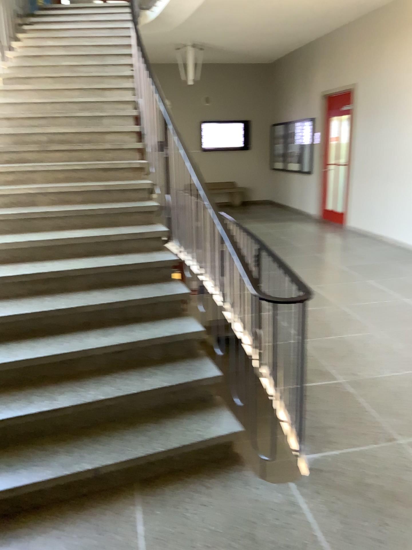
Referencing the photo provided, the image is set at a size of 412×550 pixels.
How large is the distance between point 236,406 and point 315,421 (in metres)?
0.49

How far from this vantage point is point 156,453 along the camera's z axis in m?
2.20

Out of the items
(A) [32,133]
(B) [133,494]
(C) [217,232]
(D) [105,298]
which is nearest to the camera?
(B) [133,494]

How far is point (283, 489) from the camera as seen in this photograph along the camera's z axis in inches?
82.9

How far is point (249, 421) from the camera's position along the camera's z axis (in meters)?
2.34

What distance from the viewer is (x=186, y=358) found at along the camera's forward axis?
2.74 meters

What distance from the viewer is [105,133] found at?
4.45 meters

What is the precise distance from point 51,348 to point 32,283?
0.57 m

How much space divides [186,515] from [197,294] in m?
1.41

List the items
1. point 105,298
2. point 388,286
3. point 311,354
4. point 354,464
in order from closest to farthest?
1. point 354,464
2. point 105,298
3. point 311,354
4. point 388,286

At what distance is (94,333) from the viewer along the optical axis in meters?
2.81

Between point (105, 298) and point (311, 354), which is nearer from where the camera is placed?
point (105, 298)

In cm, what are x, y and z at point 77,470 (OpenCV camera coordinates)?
(-58, 91, 208)

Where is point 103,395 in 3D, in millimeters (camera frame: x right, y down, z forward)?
(-532, 658, 2387)

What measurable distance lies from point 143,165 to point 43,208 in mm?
933

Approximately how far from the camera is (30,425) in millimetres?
2287

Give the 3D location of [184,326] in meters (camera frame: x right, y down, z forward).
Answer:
(-0.13, 0.36, 2.88)

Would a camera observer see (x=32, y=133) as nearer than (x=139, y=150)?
No

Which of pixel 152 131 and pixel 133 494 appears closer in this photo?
pixel 133 494

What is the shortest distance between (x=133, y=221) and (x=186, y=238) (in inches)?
24.7

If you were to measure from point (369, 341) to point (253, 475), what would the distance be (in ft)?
5.94

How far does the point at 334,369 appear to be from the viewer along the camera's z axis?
10.4 ft

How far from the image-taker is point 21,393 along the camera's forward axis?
2.44m
